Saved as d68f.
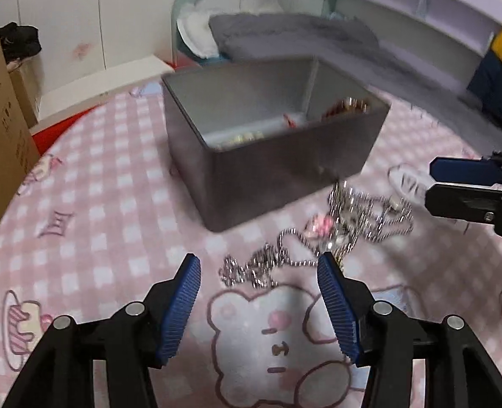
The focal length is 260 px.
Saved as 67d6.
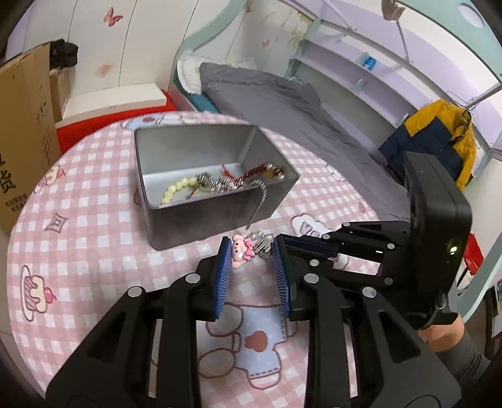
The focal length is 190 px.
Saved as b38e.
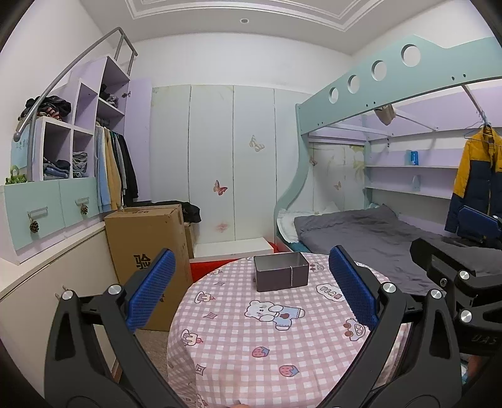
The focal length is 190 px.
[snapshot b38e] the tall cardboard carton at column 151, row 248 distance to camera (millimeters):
916
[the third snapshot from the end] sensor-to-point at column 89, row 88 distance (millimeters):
888
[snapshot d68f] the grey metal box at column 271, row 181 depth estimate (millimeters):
148
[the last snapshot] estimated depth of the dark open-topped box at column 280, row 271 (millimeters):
461
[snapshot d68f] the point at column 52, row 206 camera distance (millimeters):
156
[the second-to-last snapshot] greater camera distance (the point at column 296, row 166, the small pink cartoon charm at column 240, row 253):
point at column 296, row 166
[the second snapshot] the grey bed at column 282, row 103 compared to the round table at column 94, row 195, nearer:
round table
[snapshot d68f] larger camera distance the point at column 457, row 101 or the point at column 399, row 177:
point at column 457, row 101
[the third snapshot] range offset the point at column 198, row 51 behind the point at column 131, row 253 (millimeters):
608
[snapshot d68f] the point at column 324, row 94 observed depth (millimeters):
218
